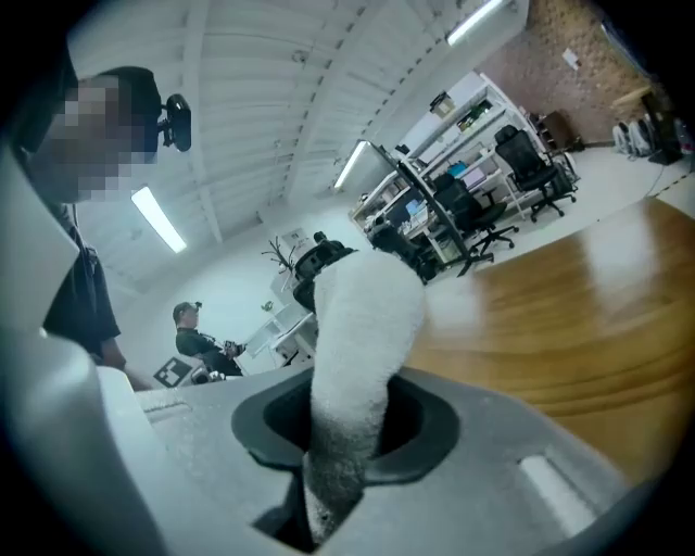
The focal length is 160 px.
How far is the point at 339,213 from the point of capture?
12.483 ft

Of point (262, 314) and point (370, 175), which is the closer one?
point (262, 314)

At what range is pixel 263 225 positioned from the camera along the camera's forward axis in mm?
2975

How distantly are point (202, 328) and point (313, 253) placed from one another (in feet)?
8.077

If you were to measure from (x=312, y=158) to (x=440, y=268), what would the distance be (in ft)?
9.302

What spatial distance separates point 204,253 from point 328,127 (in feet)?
9.799

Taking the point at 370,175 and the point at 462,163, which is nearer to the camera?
the point at 462,163

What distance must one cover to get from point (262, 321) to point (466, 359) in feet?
9.260

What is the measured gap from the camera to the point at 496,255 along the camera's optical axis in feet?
4.916

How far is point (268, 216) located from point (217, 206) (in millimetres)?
1033

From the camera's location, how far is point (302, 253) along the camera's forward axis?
2.975m

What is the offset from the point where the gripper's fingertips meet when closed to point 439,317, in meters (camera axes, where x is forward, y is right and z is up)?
(0.231, 0.206, -0.033)

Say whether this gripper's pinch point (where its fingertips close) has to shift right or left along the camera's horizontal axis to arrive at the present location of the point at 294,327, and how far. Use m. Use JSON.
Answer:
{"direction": "left", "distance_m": 0.617}

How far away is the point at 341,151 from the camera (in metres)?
2.854

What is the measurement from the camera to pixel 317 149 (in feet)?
7.907

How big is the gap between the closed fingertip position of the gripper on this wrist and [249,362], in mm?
2781

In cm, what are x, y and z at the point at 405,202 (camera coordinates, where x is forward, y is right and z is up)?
(287.5, 104.5, 146.1)

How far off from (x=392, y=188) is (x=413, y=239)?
65.62 inches

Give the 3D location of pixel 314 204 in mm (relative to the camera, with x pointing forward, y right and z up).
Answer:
(3564, -840, 1727)

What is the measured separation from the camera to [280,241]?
2873 millimetres

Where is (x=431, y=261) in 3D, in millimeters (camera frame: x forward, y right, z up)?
(2413, 1268, 282)

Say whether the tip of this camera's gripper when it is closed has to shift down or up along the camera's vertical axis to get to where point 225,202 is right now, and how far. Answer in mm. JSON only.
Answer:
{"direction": "up", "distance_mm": 1258}

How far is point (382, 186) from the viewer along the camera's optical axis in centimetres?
313.4

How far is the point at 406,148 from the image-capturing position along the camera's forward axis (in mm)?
4010
